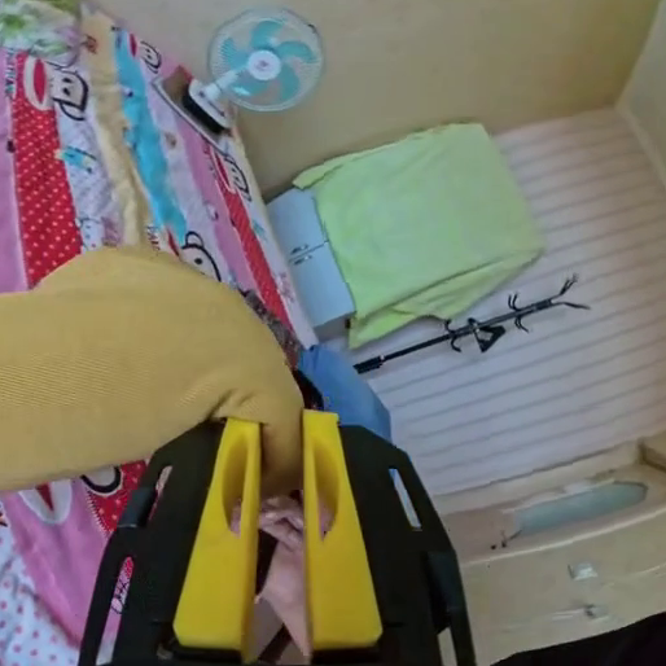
closest to lens, the surface at (450, 176) or the surface at (386, 96) = the surface at (386, 96)
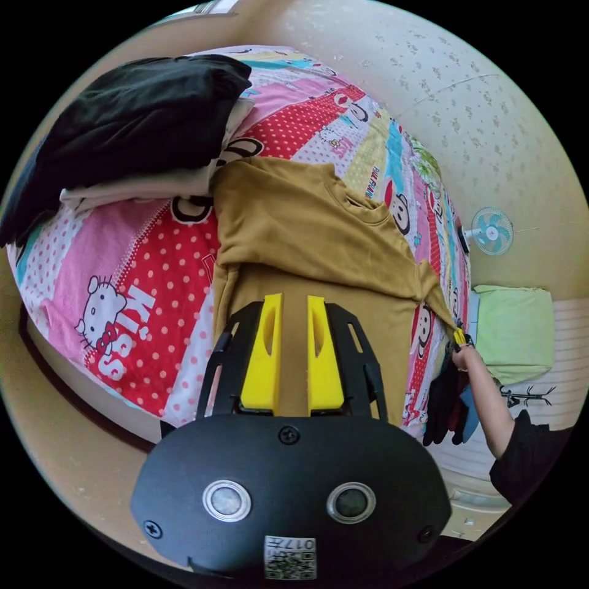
closest to lens, the surface at (319, 245) or the surface at (193, 304) = the surface at (193, 304)
